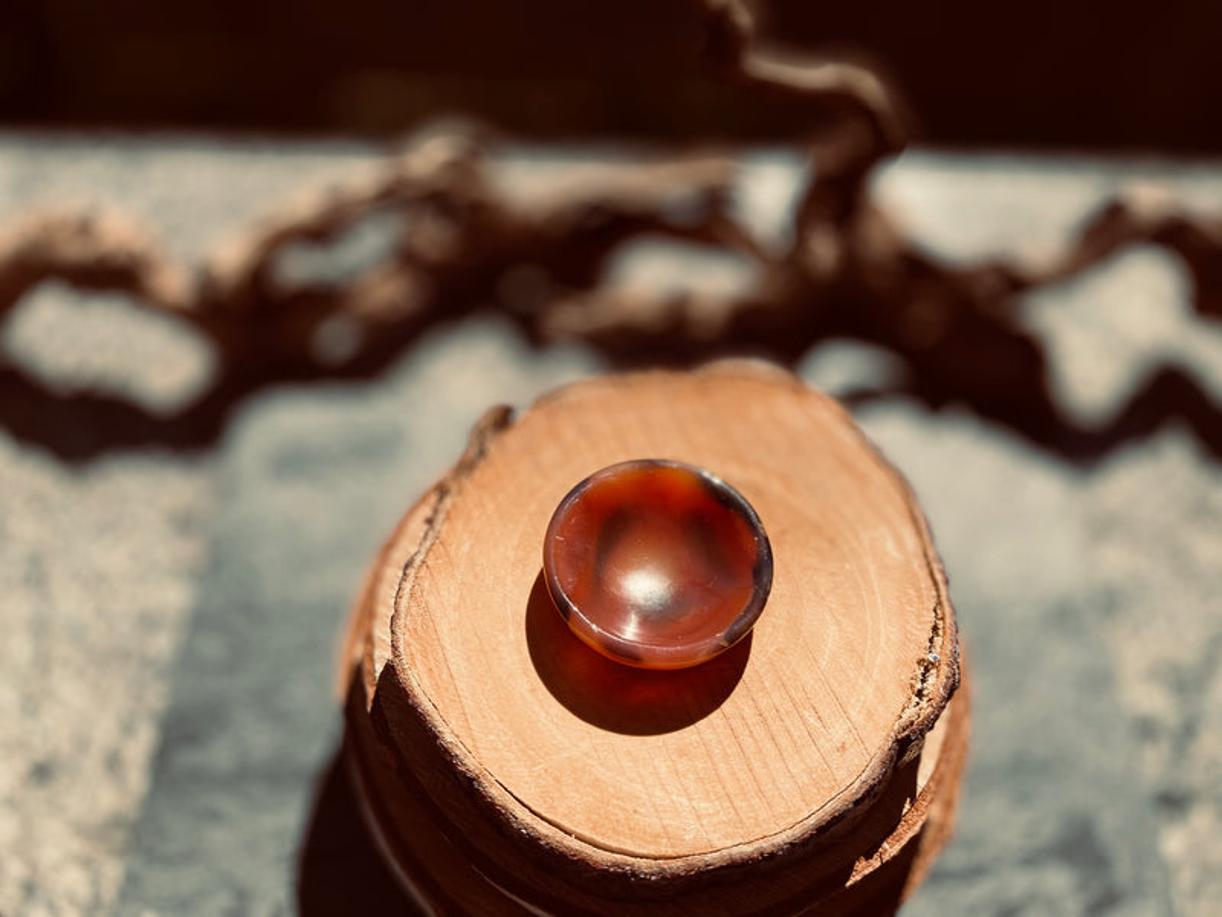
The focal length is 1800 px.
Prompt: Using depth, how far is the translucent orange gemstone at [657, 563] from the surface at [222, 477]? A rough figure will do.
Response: Roughly 121mm.

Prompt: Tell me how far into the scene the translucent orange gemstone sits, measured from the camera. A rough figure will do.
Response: Roughly 279mm.

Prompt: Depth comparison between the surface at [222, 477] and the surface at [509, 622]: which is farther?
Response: The surface at [222, 477].

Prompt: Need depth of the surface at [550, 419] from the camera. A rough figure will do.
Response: Roughly 296mm.

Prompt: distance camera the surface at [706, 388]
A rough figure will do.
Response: Roughly 304mm.

